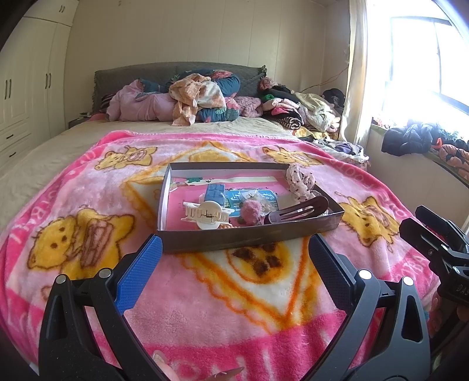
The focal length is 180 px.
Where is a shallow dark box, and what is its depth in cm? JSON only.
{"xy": [249, 239], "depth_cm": 23.3}
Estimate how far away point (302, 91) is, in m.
2.194
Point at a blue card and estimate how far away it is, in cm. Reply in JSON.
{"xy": [214, 193], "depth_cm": 27.5}
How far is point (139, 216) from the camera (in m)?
0.270
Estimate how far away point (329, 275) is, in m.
0.075
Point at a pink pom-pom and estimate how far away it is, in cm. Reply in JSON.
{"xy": [251, 209], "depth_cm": 26.8}
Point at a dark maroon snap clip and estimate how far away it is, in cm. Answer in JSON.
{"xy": [296, 211], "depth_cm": 27.5}
